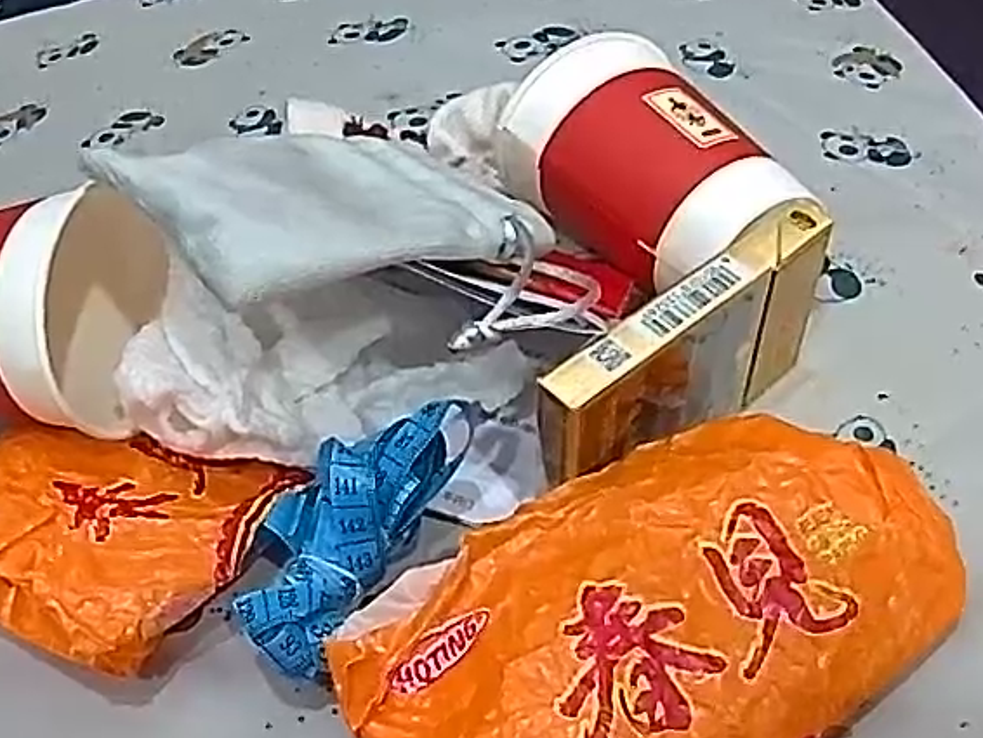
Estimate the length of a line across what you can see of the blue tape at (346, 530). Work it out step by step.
Real size ≈ 6.9 cm
Opposite edges: (259, 655), (427, 404)
Size in pixels = √((427 − 259)² + (655 − 404)²) = 302 px
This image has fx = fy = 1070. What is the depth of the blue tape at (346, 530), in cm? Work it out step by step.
Distance = focal length × real size / size in pixels = 1070 × 6.9 / 302 = 24.4 cm
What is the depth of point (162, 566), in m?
0.244
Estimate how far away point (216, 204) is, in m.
0.223
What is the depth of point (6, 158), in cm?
43.5
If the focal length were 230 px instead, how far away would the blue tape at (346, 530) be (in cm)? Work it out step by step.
Distance = focal length × real size / size in pixels = 230 × 6.9 / 302 = 5.3 cm
